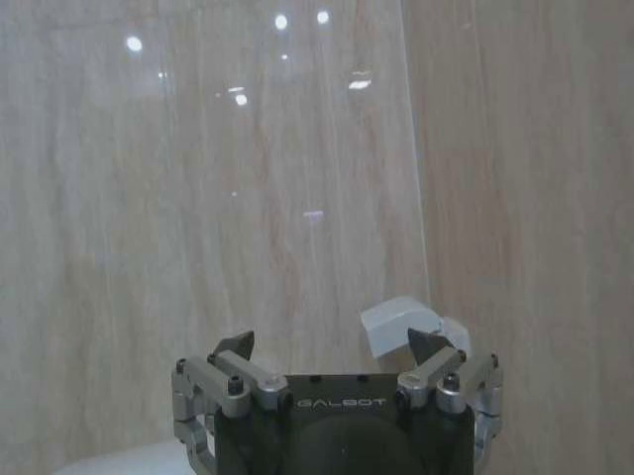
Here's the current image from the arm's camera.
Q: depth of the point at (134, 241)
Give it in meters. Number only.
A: 0.623
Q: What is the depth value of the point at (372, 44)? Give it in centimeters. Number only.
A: 64.3
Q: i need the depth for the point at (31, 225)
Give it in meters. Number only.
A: 0.626
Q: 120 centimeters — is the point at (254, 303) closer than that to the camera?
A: Yes
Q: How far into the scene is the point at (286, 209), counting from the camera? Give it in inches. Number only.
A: 24.6
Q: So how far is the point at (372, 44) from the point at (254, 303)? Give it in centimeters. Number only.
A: 45.0
